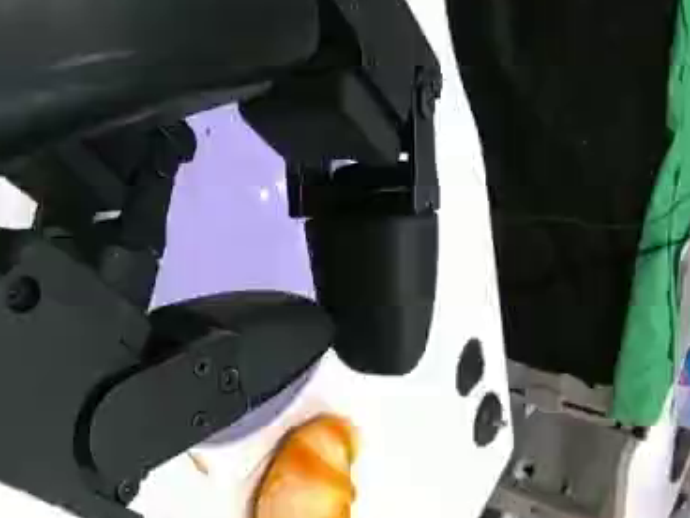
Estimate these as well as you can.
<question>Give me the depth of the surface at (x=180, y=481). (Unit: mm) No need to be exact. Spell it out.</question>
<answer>Four hundred millimetres.</answer>
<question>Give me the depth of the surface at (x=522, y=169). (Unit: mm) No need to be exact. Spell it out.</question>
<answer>One thousand seventeen millimetres.</answer>
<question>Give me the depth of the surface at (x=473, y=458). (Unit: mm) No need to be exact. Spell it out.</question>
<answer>Seven hundred fifty-two millimetres.</answer>
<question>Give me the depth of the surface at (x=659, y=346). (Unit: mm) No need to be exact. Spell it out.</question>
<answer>One thousand twenty-six millimetres.</answer>
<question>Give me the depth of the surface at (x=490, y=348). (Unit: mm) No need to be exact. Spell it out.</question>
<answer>Seven hundred fifty-nine millimetres.</answer>
